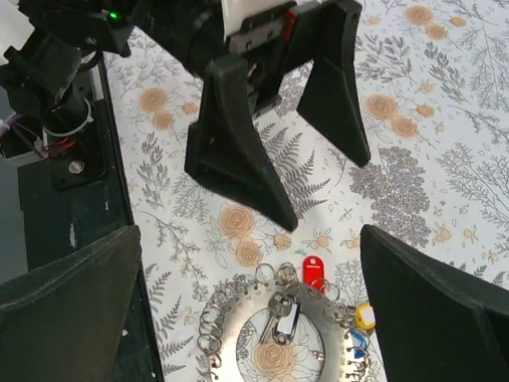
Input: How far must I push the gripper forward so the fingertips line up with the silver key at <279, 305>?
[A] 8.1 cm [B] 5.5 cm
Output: [A]
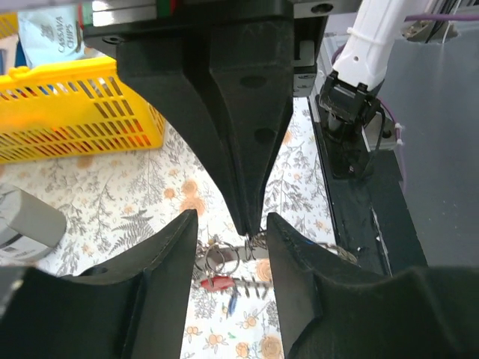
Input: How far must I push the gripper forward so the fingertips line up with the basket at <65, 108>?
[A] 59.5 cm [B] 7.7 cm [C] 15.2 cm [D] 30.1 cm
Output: [D]
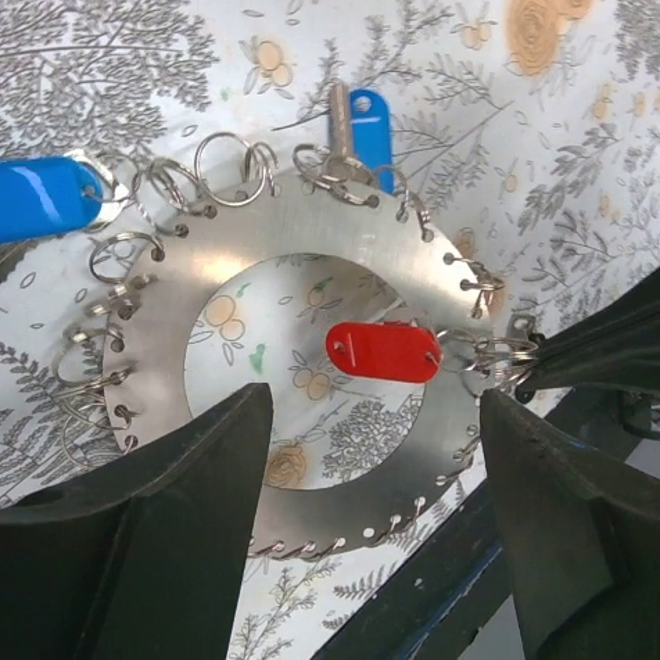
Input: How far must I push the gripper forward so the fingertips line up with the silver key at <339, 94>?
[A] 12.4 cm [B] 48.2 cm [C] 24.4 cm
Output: [A]
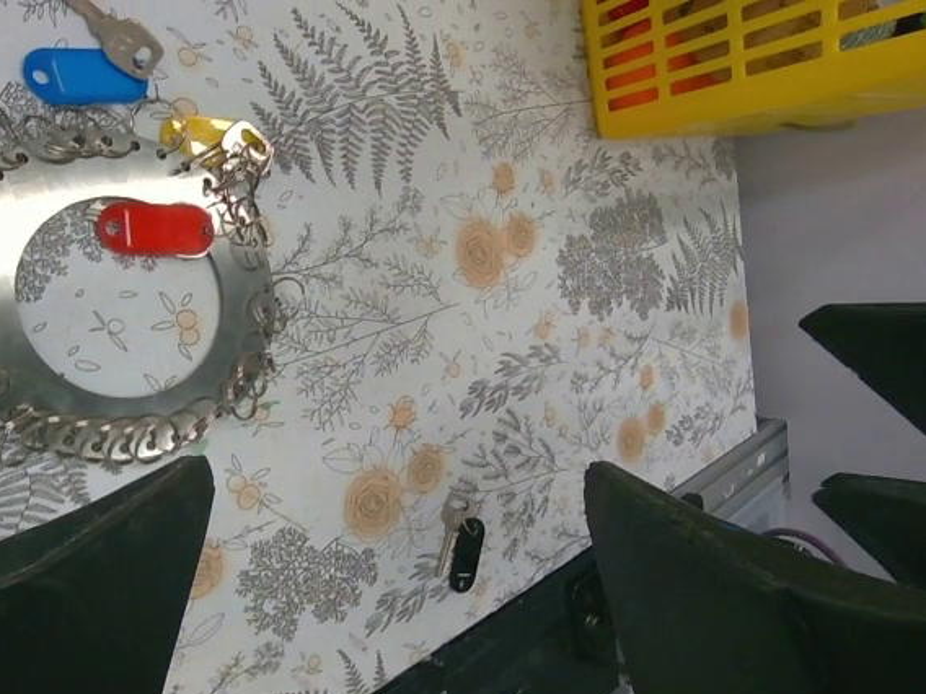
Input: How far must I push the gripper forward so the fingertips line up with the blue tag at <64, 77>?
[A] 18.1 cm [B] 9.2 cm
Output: [A]
